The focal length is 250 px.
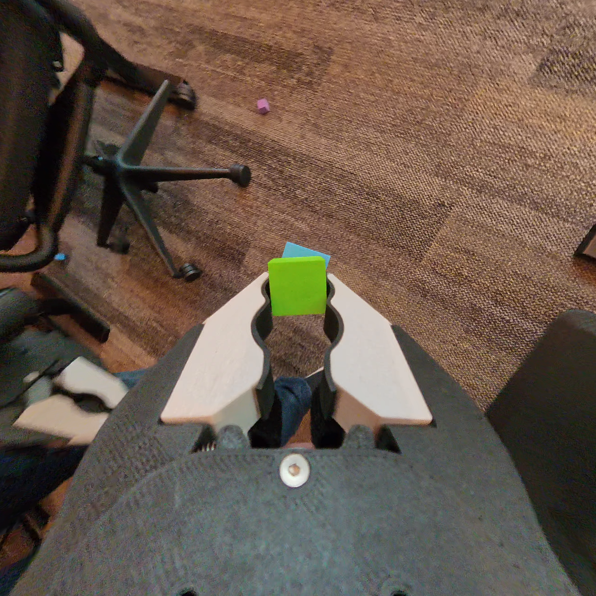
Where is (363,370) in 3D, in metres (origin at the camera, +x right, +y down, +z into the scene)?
(0.020, 0.022, 0.075)

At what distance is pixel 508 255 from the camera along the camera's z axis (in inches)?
24.54

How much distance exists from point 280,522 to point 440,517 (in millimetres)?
28

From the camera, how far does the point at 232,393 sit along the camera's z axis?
0.223ft

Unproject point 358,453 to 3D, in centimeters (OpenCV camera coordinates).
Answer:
(1.3, 3.3, 5.2)

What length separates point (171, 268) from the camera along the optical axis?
2.808 ft

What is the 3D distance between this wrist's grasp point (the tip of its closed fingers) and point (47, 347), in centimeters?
24.5

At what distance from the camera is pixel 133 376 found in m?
0.340

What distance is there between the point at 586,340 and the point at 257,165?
999 mm

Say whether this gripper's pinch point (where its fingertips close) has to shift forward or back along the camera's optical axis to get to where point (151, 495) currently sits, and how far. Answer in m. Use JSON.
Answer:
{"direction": "back", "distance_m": 0.107}

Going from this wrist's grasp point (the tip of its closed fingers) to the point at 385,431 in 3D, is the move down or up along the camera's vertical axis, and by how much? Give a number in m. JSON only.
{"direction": "down", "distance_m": 0.048}

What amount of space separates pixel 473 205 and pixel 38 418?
0.861 meters

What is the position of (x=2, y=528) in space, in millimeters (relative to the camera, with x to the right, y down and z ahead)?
(-304, 237, 257)

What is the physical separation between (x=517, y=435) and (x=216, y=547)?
2.853 feet

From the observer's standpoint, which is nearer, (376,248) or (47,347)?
(47,347)

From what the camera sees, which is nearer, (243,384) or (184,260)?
(243,384)

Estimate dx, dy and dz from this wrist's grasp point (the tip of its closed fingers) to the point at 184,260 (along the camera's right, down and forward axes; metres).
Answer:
(-0.437, -0.130, 0.809)

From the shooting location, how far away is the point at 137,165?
0.810 m

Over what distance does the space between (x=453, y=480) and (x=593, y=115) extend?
91.7 centimetres

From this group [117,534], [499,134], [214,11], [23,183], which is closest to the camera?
[117,534]

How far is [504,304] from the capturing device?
63.2 cm

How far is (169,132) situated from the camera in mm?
949

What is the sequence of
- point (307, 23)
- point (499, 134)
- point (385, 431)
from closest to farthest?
point (385, 431)
point (499, 134)
point (307, 23)

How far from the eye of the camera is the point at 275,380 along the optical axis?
786mm

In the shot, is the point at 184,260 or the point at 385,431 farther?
the point at 184,260

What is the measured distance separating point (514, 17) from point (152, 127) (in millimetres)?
1016

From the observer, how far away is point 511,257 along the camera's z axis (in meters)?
0.622
